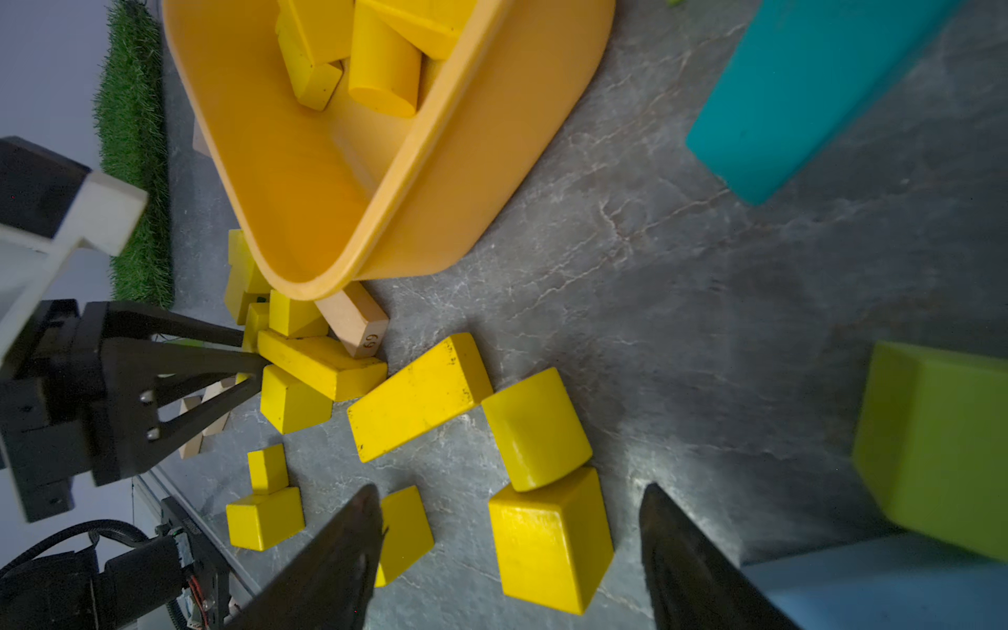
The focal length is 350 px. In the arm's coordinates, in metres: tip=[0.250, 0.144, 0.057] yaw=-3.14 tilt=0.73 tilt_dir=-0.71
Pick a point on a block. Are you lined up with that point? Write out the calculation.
Block: pixel (551, 526)
Where the gripper would land if it went straight down: (542, 478)
Gap right in the image ≈ 0.004 m
Gap up in the image ≈ -0.013 m
Image right, in the arm's axes = (cos(yaw), sin(yaw)) = (cos(-3.14), sin(-3.14)) = (-1.000, -0.002)
Image up, in the arm's axes = (-sin(yaw), cos(yaw)) = (0.002, -1.000)
Move = gap right · image right + gap up · image up = 0.004 · (-1.000, -0.002) + (-0.013) · (0.002, -1.000) = (-0.004, 0.013) m
Target = tip + move = (0.250, 0.144) + (-0.004, 0.013) = (0.246, 0.157) m
Length of the move = √((-0.004)² + 0.013²) = 0.014 m
Lined up (within 0.02 m)? 0.014 < 0.02, so yes
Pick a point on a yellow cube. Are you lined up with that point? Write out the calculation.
Yellow cube: pixel (533, 421)
Where the gripper would land if it went straight down: (542, 478)
Gap right in the image ≈ -0.005 m
Gap up in the image ≈ 0.015 m
Image right, in the arm's axes = (cos(yaw), sin(yaw)) = (cos(-3.14), sin(-3.14)) = (-1.000, -0.002)
Image up, in the arm's axes = (-sin(yaw), cos(yaw)) = (0.002, -1.000)
Move = gap right · image right + gap up · image up = -0.005 · (-1.000, -0.002) + 0.015 · (0.002, -1.000) = (0.005, -0.015) m
Target = tip + move = (0.250, 0.144) + (0.005, -0.015) = (0.255, 0.129) m
Length of the move = √(0.005² + (-0.015)²) = 0.016 m
Lined up (within 0.02 m)? 0.016 < 0.02, so yes
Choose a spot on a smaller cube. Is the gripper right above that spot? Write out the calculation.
Smaller cube: pixel (407, 541)
Where the gripper would land if it went straight down: (542, 478)
Gap right in the image ≈ -0.081 m
Gap up in the image ≈ -0.058 m
Image right, in the arm's axes = (cos(yaw), sin(yaw)) = (cos(-3.14), sin(-3.14)) = (-1.000, -0.002)
Image up, in the arm's axes = (-sin(yaw), cos(yaw)) = (0.002, -1.000)
Move = gap right · image right + gap up · image up = -0.081 · (-1.000, -0.002) + (-0.058) · (0.002, -1.000) = (0.081, 0.058) m
Target = tip + move = (0.250, 0.144) + (0.081, 0.058) = (0.331, 0.202) m
Length of the move = √(0.081² + 0.058²) = 0.100 m
Lined up (within 0.02 m)? 0.100 ≥ 0.02, so no
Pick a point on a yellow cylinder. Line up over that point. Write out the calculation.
Yellow cylinder: pixel (383, 86)
Where the gripper would land if it went straight down: (542, 478)
Gap right in the image ≈ -0.078 m
Gap up in the image ≈ 0.137 m
Image right, in the arm's axes = (cos(yaw), sin(yaw)) = (cos(-3.14), sin(-3.14)) = (-1.000, -0.002)
Image up, in the arm's axes = (-sin(yaw), cos(yaw)) = (0.002, -1.000)
Move = gap right · image right + gap up · image up = -0.078 · (-1.000, -0.002) + 0.137 · (0.002, -1.000) = (0.078, -0.137) m
Target = tip + move = (0.250, 0.144) + (0.078, -0.137) = (0.328, 0.007) m
Length of the move = √(0.078² + (-0.137)²) = 0.158 m
Lined up before the move (within 0.02 m)? 0.158 ≥ 0.02, so no
